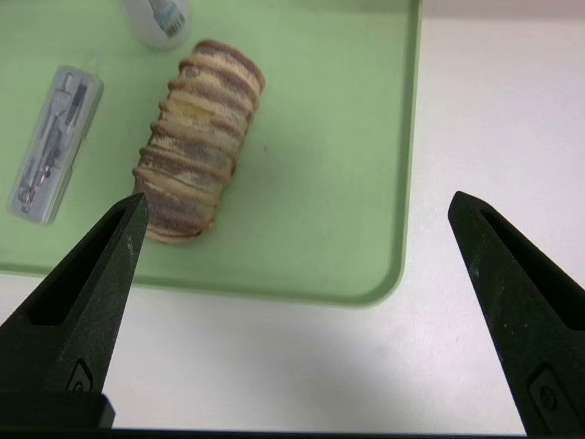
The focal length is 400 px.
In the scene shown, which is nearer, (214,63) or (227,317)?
(214,63)

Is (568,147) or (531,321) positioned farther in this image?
(568,147)

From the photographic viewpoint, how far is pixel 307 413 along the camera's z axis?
301 mm

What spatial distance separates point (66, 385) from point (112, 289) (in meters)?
0.03

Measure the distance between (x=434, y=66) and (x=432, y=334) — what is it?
20.2 cm

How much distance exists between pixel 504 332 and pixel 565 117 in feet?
0.92

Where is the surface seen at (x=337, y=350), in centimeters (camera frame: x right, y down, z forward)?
(3.3, 10.0, 30.2)

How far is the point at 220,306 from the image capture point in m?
0.30

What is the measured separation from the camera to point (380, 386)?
0.30 metres

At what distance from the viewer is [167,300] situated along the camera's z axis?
12.05 inches

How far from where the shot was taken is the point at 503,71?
0.31m

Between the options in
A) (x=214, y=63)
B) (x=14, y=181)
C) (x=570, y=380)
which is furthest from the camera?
(x=14, y=181)

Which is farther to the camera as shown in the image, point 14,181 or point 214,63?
point 14,181

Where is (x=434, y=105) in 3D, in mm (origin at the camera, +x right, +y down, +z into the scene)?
(107, -86, 307)

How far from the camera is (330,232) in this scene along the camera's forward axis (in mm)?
303

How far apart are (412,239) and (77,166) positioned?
27.2cm

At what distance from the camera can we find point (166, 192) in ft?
0.87

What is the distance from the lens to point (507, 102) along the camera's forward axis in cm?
30.6

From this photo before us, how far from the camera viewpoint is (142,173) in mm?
270

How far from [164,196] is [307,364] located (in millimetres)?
165

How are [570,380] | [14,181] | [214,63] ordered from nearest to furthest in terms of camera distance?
[570,380] → [214,63] → [14,181]

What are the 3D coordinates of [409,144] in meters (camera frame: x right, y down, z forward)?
(0.086, -0.056, 0.301)

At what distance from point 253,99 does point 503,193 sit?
0.645 feet
